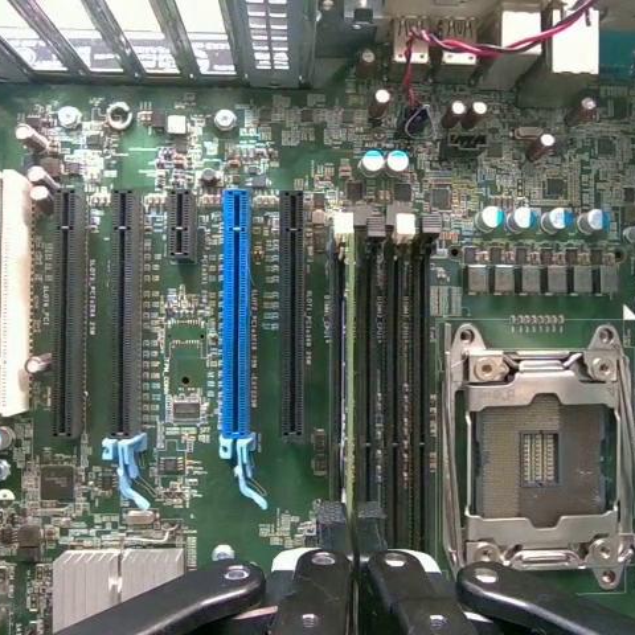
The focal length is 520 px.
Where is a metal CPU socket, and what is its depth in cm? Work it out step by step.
Location: (544, 455)
Edge pixels: (544, 568), (547, 350)
Size in the image = √((547 - 544)² + (568 - 350)²) = 218 px
Actual size ≈ 8.3 cm
Distance from the camera = focal length · actual size / size in the image = 520 · 8.3 / 218 = 19.8 cm
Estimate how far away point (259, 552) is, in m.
0.20
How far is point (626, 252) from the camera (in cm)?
20.5
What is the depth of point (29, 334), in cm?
19.0
